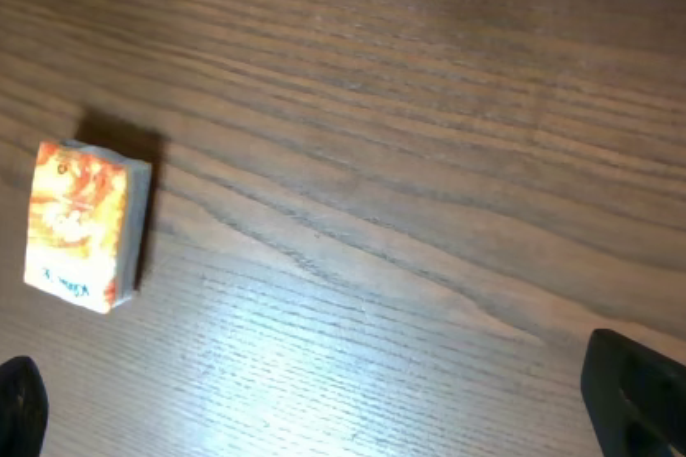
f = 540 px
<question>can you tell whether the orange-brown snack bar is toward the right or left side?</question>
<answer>left</answer>
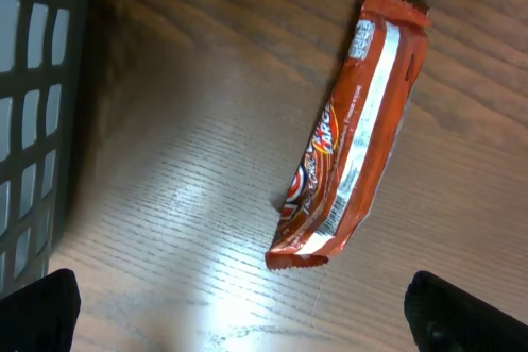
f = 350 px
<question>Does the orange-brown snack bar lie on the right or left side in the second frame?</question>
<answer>right</answer>
